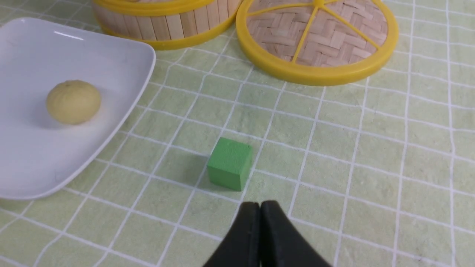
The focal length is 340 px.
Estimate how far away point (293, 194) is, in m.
0.338
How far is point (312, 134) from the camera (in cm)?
38.2
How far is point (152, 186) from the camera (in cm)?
34.4
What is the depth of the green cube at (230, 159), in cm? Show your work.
True size ~ 4.7 cm
Endpoints: (223, 186), (236, 141)
Size in pixels = sqrt((236 - 223)**2 + (186 - 141)**2) = 47 px
Distance from the camera = focal length * true size / size in pixels = 340 * 4.7 / 47 = 34.0 cm
